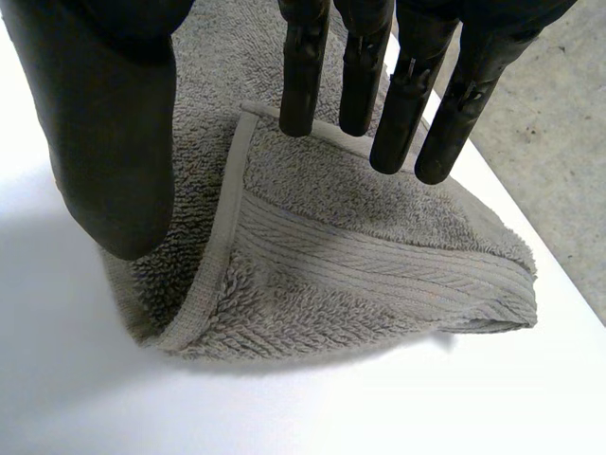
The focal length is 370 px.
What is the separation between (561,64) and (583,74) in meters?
0.032

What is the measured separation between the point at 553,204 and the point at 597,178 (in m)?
0.063

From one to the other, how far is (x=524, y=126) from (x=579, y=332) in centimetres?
31.1

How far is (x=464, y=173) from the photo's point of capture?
1.614 ft

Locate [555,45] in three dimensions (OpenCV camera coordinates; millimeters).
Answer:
(366, -257, 529)

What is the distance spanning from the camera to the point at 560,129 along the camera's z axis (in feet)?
1.773

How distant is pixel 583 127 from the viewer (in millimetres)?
523

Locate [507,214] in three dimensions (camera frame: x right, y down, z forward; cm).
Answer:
(29.1, -1.4, 52.0)

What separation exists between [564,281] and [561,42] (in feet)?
1.111

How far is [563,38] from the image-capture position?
0.523 m

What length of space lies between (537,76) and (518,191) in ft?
0.566

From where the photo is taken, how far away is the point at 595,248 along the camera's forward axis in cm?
53.7

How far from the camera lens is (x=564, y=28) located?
20.49 inches

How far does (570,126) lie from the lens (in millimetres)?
533

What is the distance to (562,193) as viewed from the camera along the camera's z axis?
55.1 cm

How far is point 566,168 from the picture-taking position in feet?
1.781

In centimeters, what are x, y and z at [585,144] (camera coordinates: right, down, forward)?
(40.7, -11.4, 52.5)
